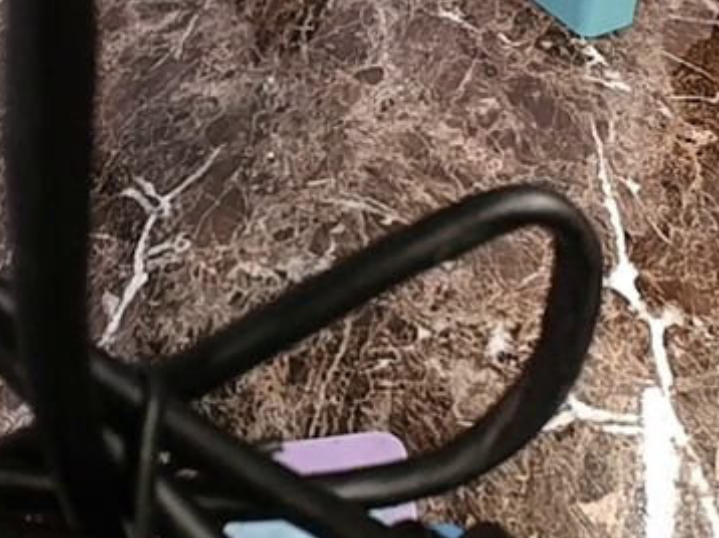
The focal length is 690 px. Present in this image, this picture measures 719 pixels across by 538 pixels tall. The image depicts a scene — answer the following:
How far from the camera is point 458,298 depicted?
0.29 metres

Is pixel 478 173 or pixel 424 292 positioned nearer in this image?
pixel 424 292

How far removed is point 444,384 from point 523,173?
119mm

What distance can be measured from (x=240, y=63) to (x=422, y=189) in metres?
0.14

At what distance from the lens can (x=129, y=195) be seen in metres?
0.33

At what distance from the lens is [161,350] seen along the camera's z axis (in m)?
0.28

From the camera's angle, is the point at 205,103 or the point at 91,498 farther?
the point at 205,103

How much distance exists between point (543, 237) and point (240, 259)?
0.449 ft

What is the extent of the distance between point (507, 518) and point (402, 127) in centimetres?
20.2

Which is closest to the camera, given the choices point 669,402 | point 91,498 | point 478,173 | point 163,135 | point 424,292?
point 91,498

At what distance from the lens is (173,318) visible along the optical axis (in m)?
0.29

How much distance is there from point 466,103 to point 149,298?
19.2cm

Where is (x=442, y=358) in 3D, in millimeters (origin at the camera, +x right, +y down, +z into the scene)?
(33, 35, 273)

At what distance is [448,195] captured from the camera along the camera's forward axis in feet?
1.05

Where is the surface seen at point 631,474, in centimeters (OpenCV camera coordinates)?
(10.4, 7.7, 24.0)

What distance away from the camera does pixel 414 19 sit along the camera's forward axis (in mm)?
406

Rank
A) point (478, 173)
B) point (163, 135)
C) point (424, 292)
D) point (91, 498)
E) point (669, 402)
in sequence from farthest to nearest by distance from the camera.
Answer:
point (163, 135) > point (478, 173) > point (424, 292) > point (669, 402) > point (91, 498)

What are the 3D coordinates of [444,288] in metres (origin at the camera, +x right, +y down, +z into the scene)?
(0.036, 0.008, 0.292)

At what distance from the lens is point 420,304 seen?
11.31 inches

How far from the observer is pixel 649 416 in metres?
0.25

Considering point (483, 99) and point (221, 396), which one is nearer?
point (221, 396)

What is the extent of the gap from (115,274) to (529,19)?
0.948ft

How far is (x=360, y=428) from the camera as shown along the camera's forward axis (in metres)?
0.26
